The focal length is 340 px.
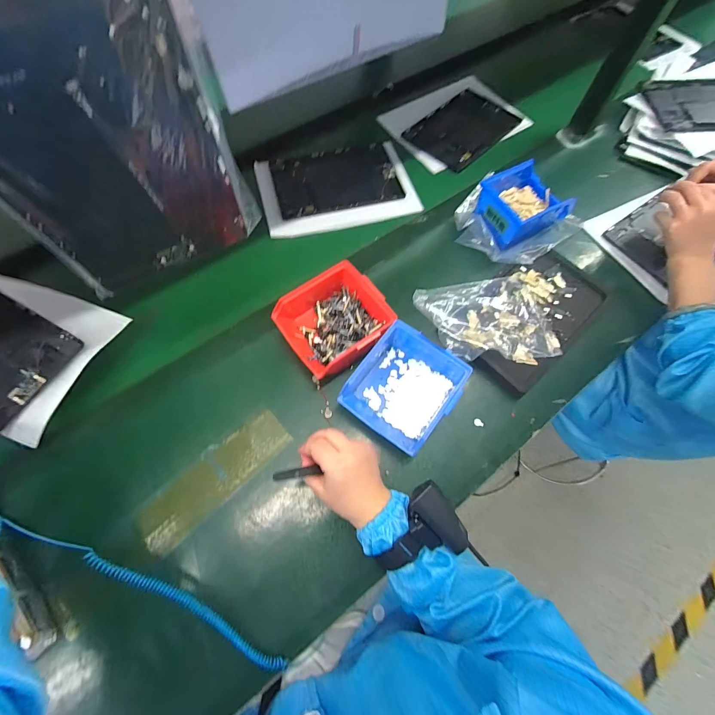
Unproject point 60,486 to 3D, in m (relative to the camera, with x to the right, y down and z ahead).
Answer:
(-0.369, 0.160, 0.422)

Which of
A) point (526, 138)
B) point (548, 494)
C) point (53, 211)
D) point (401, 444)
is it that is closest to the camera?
point (53, 211)

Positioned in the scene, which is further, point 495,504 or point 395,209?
point 495,504

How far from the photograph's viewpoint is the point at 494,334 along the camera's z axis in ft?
1.656

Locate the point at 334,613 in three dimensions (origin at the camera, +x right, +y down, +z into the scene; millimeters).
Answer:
(-25, 287, 382)

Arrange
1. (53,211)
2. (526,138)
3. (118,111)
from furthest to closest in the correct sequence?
(526,138) > (53,211) > (118,111)

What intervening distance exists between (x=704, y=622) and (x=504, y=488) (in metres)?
0.497

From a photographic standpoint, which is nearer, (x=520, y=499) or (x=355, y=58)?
(x=355, y=58)

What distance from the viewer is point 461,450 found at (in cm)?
45.2

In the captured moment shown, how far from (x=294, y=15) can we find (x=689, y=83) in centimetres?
78.8

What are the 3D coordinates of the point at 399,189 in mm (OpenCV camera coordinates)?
(80, -318, 644)

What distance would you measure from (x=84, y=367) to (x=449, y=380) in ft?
1.583

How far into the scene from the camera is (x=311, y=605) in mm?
383

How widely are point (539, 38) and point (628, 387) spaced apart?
0.928 metres

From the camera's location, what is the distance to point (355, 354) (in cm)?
44.2

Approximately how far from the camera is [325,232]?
597 millimetres

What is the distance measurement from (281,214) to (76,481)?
1.662 ft

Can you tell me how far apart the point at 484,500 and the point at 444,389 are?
30.50 inches

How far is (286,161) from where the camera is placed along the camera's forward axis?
0.657m

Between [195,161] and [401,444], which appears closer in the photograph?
[195,161]

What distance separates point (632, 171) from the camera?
66.6 centimetres

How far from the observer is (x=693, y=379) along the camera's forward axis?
456mm

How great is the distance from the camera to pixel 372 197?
0.630 meters
